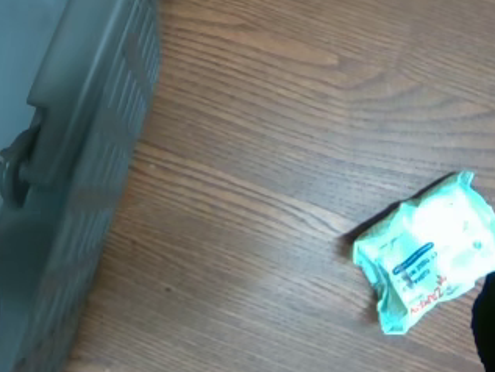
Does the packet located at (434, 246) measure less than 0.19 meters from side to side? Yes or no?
yes
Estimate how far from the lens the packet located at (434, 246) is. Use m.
0.367 meters
